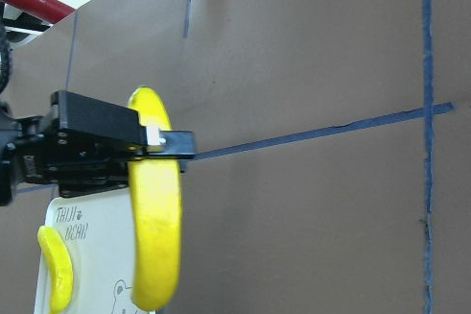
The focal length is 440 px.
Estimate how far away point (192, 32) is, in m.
0.710
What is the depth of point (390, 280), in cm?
43.9
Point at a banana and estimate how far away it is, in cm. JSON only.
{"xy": [55, 253], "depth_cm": 82.6}
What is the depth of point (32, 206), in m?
0.985
